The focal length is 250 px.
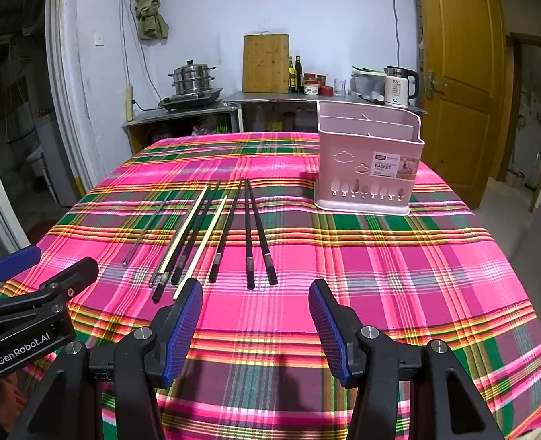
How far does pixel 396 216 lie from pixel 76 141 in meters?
1.50

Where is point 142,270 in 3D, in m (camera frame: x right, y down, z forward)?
(-0.147, 0.059, 0.255)

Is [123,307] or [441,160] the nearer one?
[123,307]

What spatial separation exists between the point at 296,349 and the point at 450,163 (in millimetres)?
1841

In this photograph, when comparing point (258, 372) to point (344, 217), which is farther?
point (344, 217)

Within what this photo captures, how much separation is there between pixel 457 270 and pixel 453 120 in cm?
159.6

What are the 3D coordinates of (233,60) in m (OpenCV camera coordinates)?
(-0.244, -1.143, 1.493)

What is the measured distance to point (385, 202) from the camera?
32.9 centimetres

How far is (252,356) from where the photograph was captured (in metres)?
0.18

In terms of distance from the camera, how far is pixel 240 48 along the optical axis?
1442 mm

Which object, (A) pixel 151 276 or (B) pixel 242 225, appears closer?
(A) pixel 151 276

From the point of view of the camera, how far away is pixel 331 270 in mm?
252

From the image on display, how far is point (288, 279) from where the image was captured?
0.24 m

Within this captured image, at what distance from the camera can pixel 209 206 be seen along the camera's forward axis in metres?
0.36

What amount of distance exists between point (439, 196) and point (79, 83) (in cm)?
156.3

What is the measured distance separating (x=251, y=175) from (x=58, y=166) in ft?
6.42

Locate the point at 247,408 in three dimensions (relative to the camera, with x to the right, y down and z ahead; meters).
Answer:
(-0.014, 0.135, 0.140)

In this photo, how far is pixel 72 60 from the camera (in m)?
0.77

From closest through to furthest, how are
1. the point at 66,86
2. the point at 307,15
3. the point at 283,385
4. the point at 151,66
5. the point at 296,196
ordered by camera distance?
1. the point at 283,385
2. the point at 296,196
3. the point at 66,86
4. the point at 307,15
5. the point at 151,66

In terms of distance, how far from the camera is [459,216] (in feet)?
1.03

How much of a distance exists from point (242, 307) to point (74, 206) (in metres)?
0.42

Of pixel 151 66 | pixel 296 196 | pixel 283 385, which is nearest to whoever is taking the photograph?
pixel 283 385

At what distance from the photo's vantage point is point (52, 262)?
25.7 cm
